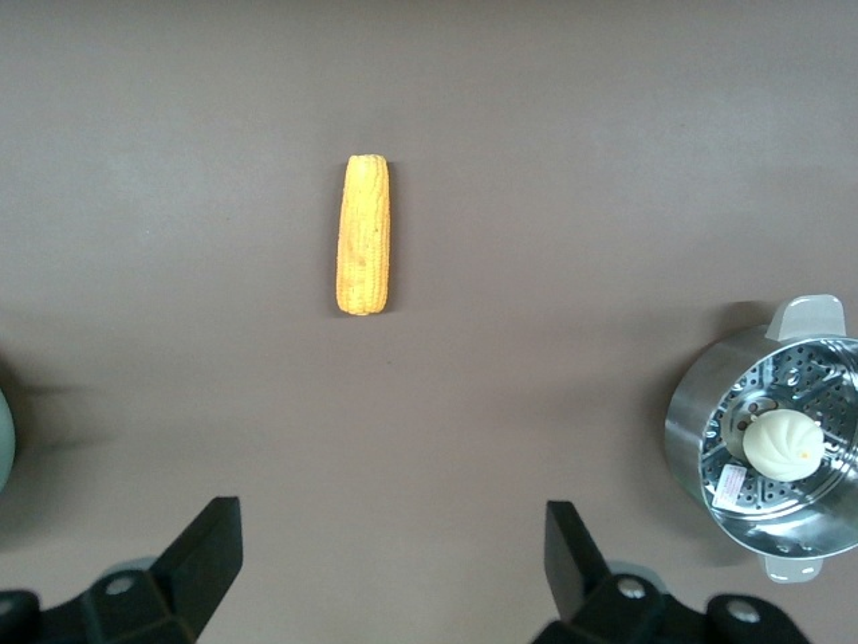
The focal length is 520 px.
The corn: how far in front of the fingers, along the direction the hand points in meters? Tell me briefly. 0.348 m in the pointing direction.
In the gripper frame, where vertically is the corn compared with the gripper's line of pointing in meters? Tell me briefly. 0.124 m up.
Looking at the image, is the corn situated on the gripper's left or right? Tell me briefly. I'm going with left.
